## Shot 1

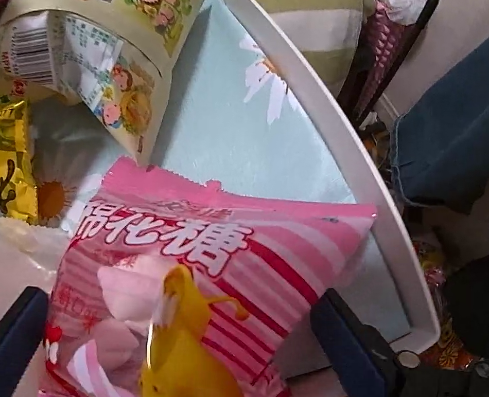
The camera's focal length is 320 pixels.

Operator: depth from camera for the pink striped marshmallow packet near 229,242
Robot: ~3.3 in
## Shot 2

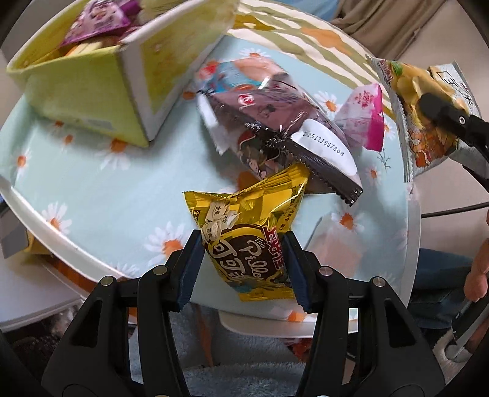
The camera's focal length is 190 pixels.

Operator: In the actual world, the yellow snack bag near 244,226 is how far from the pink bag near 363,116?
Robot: ~8.0 in
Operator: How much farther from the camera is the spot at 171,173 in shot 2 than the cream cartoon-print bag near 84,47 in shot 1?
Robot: 2.6 in
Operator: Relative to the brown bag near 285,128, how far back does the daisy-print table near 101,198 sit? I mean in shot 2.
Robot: ~1.8 in
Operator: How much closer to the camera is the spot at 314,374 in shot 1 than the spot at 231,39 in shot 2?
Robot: 5.7 in
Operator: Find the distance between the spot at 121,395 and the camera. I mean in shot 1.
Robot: ~2.5 in
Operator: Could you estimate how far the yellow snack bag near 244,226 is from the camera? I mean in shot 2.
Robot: ~3.8 in
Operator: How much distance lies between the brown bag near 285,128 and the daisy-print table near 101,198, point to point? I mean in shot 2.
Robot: ~7.3 in
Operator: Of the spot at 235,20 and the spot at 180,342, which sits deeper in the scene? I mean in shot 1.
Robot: The spot at 235,20
